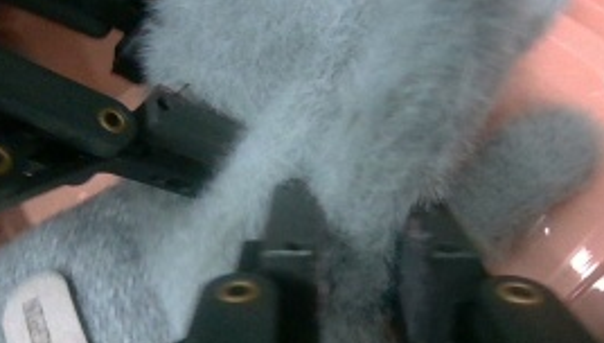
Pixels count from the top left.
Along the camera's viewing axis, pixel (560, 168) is 5.4 inches out.
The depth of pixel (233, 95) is 4.1 inches.
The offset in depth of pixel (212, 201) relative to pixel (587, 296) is -1.4 inches.
